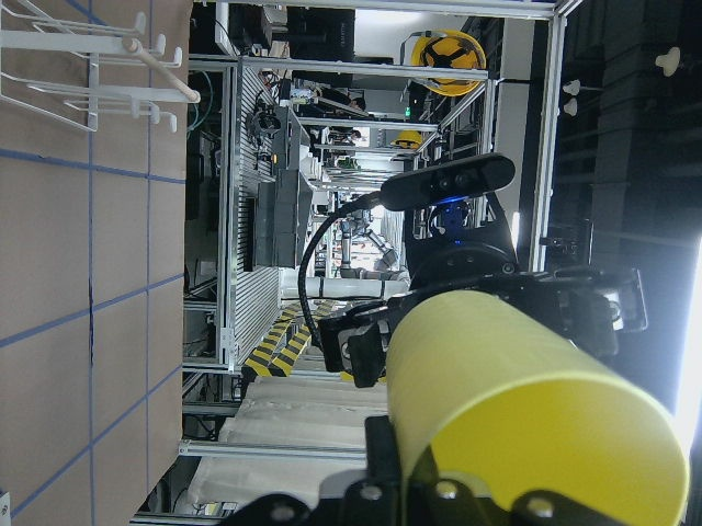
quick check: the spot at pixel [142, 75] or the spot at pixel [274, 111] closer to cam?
The spot at pixel [142, 75].

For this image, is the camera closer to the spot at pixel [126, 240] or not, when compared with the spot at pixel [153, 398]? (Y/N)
Y.

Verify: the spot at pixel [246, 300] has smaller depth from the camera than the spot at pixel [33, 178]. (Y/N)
N.

